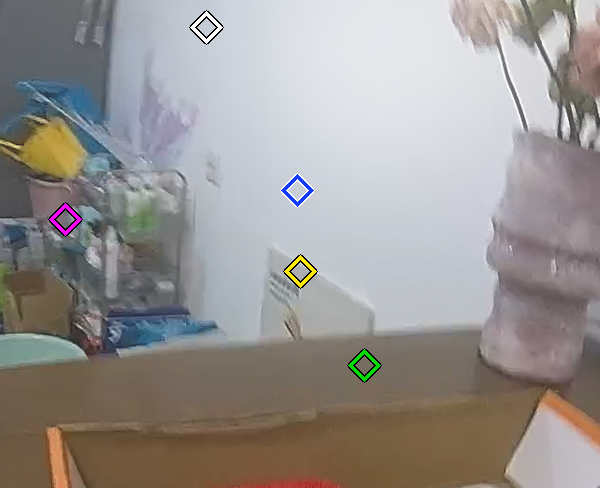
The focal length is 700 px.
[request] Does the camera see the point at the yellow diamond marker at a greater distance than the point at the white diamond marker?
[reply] no
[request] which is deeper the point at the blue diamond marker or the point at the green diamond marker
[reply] The point at the blue diamond marker is the farther one.
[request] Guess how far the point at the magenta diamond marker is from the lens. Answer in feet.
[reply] 8.0 ft or so.
